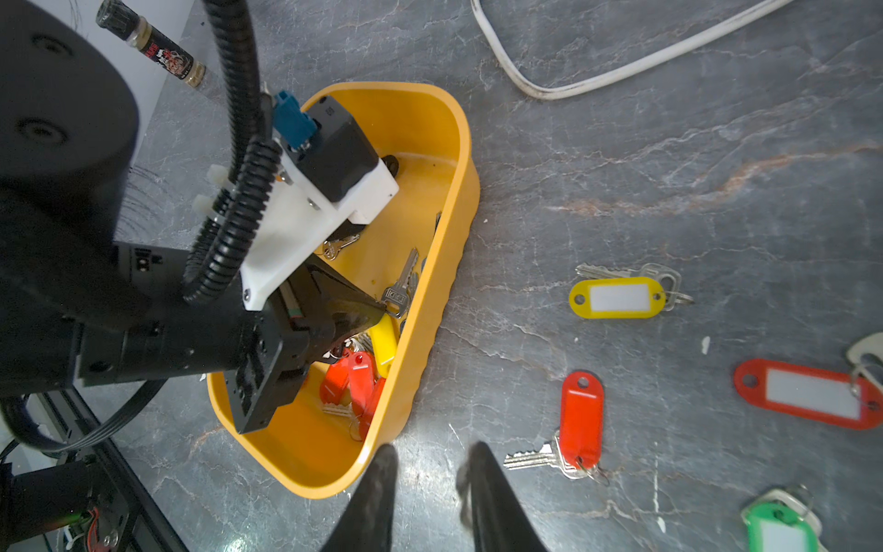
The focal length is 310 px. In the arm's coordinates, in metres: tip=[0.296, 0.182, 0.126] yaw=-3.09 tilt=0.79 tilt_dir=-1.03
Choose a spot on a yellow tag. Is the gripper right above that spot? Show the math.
Yellow tag: pixel (617, 296)
Where the gripper would land: (513, 397)
Error right in the picture ~ 0.063 m
Error up in the picture ~ 0.058 m
Picture right, in the arm's axes = (cos(yaw), sin(yaw)) = (cos(-3.09), sin(-3.09)) = (-0.999, -0.052)
Picture up, in the arm's axes = (-sin(yaw), cos(yaw)) = (0.052, -0.999)
Move = error right * picture right + error up * picture up = 0.063 * (-0.999, -0.052) + 0.058 * (0.052, -0.999) = (-0.060, -0.061) m
New position = tip + move = (0.296, 0.182) + (-0.060, -0.061) = (0.236, 0.121) m
Length of the move = sqrt((-0.060)**2 + (-0.061)**2) = 0.086 m
Lined up (within 0.02 m)? 0.086 >= 0.02, so no
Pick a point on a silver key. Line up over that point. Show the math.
Silver key: pixel (396, 298)
Where the gripper would land: (513, 397)
Error right in the picture ~ -0.087 m
Error up in the picture ~ 0.065 m
Picture right, in the arm's axes = (cos(yaw), sin(yaw)) = (cos(-3.09), sin(-3.09)) = (-0.999, -0.052)
Picture up, in the arm's axes = (-sin(yaw), cos(yaw)) = (0.052, -0.999)
Move = error right * picture right + error up * picture up = -0.087 * (-0.999, -0.052) + 0.065 * (0.052, -0.999) = (0.090, -0.060) m
New position = tip + move = (0.296, 0.182) + (0.090, -0.060) = (0.386, 0.122) m
Length of the move = sqrt(0.090**2 + (-0.060)**2) = 0.108 m
Lined up before the move (within 0.02 m)? 0.108 >= 0.02, so no
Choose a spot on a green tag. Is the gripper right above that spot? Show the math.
Green tag: pixel (776, 528)
Where the gripper would land: (513, 397)
Error right in the picture ~ 0.115 m
Error up in the picture ~ -0.043 m
Picture right, in the arm's axes = (cos(yaw), sin(yaw)) = (cos(-3.09), sin(-3.09)) = (-0.999, -0.052)
Picture up, in the arm's axes = (-sin(yaw), cos(yaw)) = (0.052, -0.999)
Move = error right * picture right + error up * picture up = 0.115 * (-0.999, -0.052) + (-0.043) * (0.052, -0.999) = (-0.117, 0.037) m
New position = tip + move = (0.296, 0.182) + (-0.117, 0.037) = (0.179, 0.219) m
Length of the move = sqrt((-0.117)**2 + 0.037**2) = 0.123 m
Lined up (within 0.02 m)? 0.123 >= 0.02, so no
